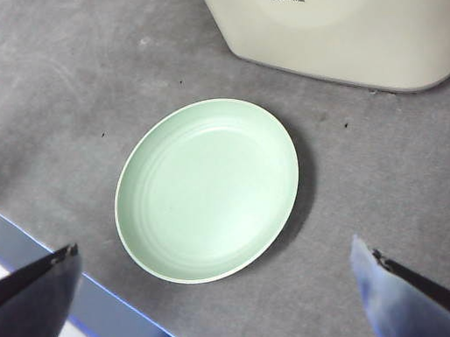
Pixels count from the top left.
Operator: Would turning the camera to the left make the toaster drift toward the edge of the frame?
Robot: Yes
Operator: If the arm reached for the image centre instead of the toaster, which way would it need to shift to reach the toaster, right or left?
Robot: Right
